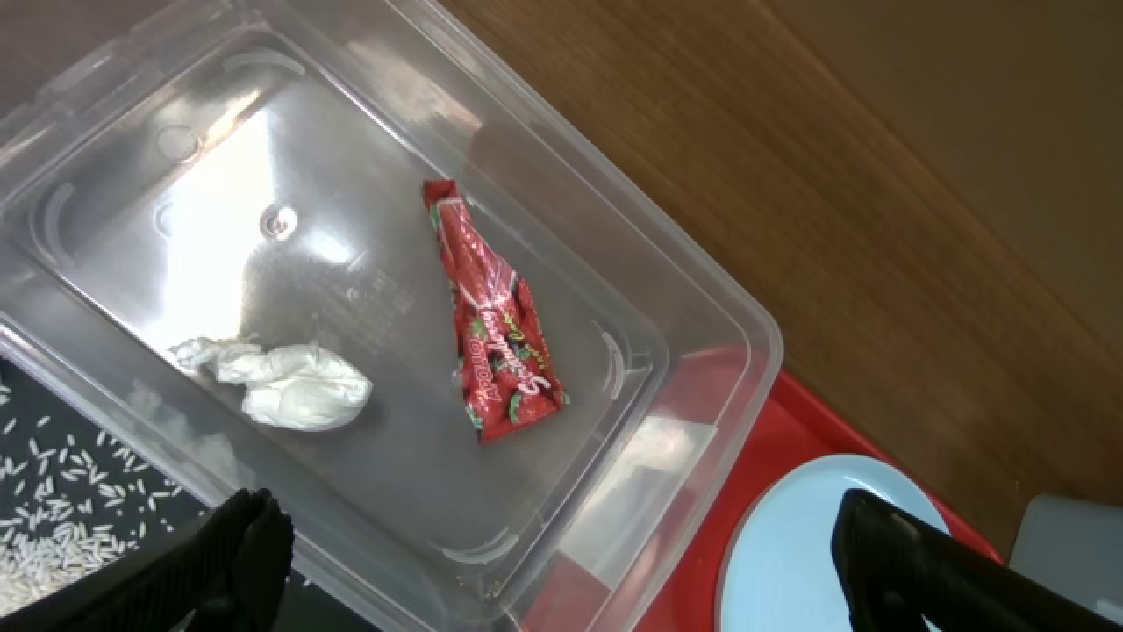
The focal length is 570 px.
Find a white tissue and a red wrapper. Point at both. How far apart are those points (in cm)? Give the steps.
White tissue: pixel (306, 387), depth ≈ 24.7 cm
Red wrapper: pixel (509, 380), depth ≈ 29.6 cm
Offset in the image plane ≈ 8.4 cm
Depth offset = 29.6 - 24.7 = 4.9 cm
Straight-line distance = sqrt(offset in the image plane^2 + depth offset^2) = sqrt(8.4^2 + 4.9^2) = 9.7 cm
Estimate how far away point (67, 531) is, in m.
0.24
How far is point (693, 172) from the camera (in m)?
0.38
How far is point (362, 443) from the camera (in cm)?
27.9
